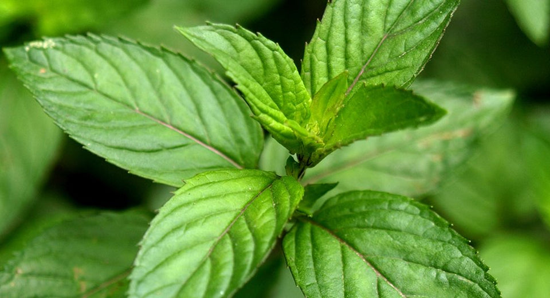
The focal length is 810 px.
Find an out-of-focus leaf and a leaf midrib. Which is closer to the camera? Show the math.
Out-of-focus leaf: pixel (417, 145), depth ≈ 16.9 cm
Leaf midrib: pixel (140, 112), depth ≈ 14.8 cm
Depths: 14.8 < 16.9
Answer: leaf midrib
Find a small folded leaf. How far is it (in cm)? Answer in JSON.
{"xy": [261, 80], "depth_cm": 13.5}
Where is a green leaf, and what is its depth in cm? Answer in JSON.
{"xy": [140, 106], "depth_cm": 14.8}
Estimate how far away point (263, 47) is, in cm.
13.3
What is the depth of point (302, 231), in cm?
14.0
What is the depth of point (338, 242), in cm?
13.6
